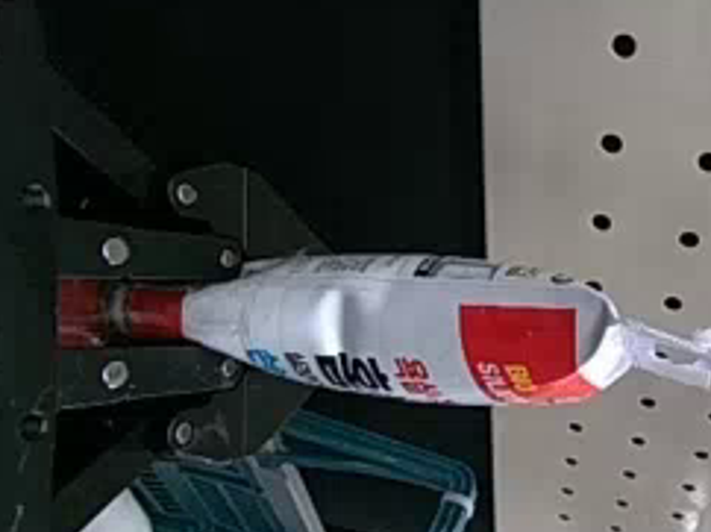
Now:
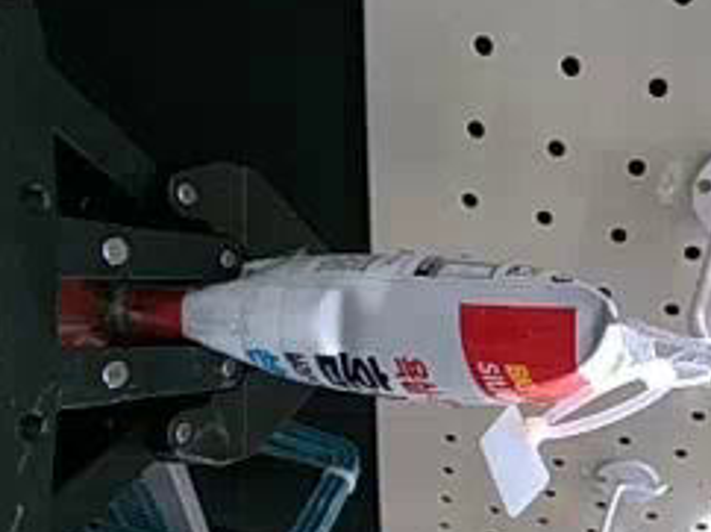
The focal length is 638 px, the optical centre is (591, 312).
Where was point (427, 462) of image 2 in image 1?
[545, 484]
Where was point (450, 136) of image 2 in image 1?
[581, 152]
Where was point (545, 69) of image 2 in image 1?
[699, 70]
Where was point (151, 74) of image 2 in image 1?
[246, 95]
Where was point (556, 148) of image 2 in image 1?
[708, 162]
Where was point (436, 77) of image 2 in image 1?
[566, 87]
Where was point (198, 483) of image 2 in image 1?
[316, 495]
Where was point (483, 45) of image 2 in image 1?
[624, 46]
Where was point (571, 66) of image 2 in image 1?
out of view
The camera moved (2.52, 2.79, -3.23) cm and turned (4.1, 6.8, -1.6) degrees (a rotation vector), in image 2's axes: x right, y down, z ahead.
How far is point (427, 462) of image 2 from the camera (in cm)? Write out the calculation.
Same point in image 1: (545, 484)
Lens distortion: small
Corrected for the turn = (545, 484) rotated by (-4.1, -6.8, 1.6) degrees = (460, 535)
Shift in y = 535 - 462 = 73 px
Pixels from centre = 535 - 312 = 223 px
Depth = (focal length × move down - pixels from centre × move ahead) / shift = (638 × 2.79 - 223 × (-3.23)) / 73 = (1780.02 - (-720.29)) / 73 = 2500.31 / 73 = 34.3 cm
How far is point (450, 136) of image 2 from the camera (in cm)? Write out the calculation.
Same point in image 1: (581, 152)
Lens distortion: small
Corrected for the turn = (581, 152) rotated by (-4.1, -6.8, 1.6) degrees = (509, 197)
Shift in y = 197 - 136 = 61 px
Pixels from centre = 197 - 312 = -115 px
Depth = (focal length × move down - pixels from centre × move ahead) / shift = (638 × 2.79 - (-115) × (-3.23)) / 61 = (1780.02 - 371.45) / 61 = 1408.57 / 61 = 23.1 cm
